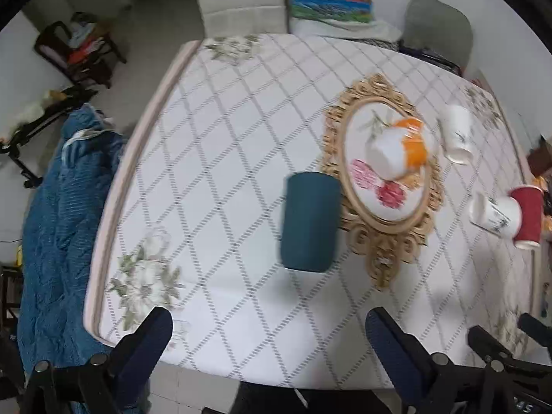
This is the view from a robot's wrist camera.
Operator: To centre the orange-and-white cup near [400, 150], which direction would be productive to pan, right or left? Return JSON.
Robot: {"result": "right"}
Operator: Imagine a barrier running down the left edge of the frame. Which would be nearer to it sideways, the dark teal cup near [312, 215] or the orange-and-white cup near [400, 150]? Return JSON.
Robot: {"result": "the dark teal cup"}
